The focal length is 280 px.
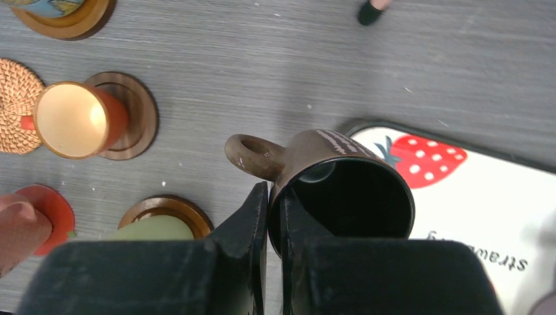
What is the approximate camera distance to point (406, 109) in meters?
0.28

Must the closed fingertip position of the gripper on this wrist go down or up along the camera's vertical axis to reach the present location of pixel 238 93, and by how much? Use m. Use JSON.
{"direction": "up", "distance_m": 0.081}

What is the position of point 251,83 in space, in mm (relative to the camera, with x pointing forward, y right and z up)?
(279, -28, 74)

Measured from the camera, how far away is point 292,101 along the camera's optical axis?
28.0 centimetres

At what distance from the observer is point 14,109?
0.29 m

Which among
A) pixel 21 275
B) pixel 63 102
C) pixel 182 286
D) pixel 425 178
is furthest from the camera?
pixel 21 275

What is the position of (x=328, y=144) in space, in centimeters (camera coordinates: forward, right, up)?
(13.1, 2.3, 0.7)

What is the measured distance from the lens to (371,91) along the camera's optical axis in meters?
0.27

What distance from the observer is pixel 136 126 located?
0.942 feet

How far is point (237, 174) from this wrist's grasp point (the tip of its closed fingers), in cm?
15.3

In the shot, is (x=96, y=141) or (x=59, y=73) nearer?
(x=96, y=141)

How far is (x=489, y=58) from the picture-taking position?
0.863 ft

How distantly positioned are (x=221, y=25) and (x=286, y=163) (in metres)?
0.20

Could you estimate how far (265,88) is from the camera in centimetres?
28.0

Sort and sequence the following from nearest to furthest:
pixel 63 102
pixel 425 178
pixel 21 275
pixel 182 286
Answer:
pixel 182 286, pixel 63 102, pixel 425 178, pixel 21 275

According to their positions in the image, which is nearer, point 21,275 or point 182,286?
point 182,286

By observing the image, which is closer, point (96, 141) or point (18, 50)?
point (96, 141)

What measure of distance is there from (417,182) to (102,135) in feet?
0.96

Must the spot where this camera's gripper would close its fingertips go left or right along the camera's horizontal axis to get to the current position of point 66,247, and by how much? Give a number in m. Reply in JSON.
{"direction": "left", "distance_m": 0.022}

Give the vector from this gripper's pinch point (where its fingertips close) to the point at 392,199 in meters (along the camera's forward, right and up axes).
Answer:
(-0.018, 0.056, -0.002)

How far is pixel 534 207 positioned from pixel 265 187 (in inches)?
11.91

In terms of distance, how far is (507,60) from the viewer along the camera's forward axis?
26.2 centimetres

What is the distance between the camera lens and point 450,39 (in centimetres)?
26.2

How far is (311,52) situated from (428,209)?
19.6cm

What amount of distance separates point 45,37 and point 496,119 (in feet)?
1.49

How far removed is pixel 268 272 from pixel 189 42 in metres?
0.25

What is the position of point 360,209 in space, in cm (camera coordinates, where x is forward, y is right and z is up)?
(15.2, 4.3, -2.7)
